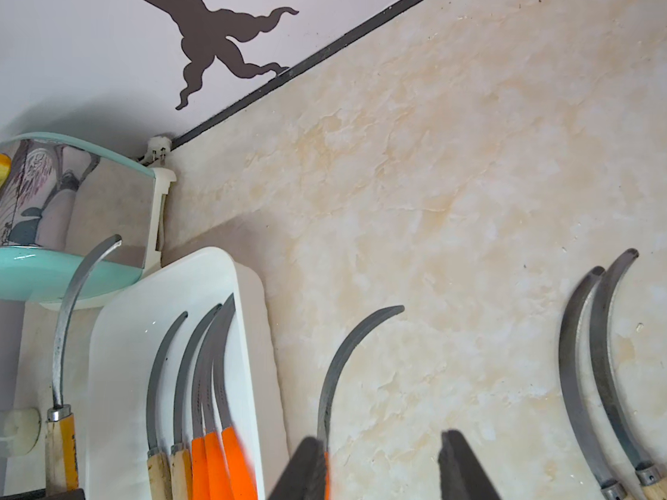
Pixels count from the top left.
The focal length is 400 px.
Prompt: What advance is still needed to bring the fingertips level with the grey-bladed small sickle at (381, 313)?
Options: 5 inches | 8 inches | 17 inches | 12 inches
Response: 12 inches

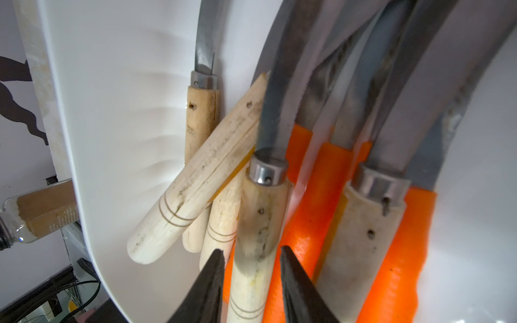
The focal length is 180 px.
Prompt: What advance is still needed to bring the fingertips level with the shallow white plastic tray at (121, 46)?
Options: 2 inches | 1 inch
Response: 2 inches

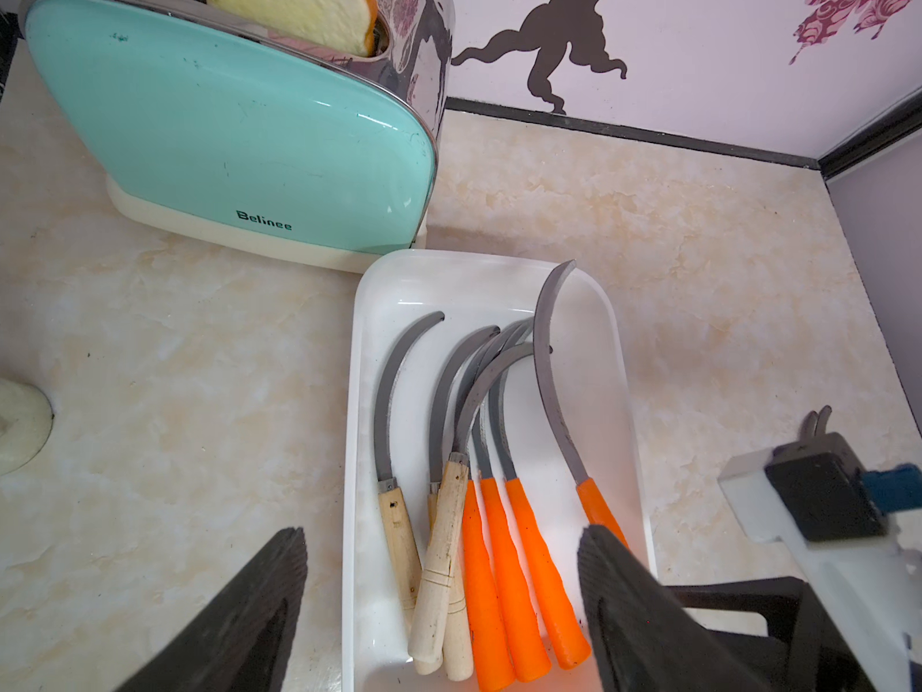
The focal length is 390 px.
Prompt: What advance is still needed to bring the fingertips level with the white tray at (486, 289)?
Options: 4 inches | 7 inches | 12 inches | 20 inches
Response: 12 inches

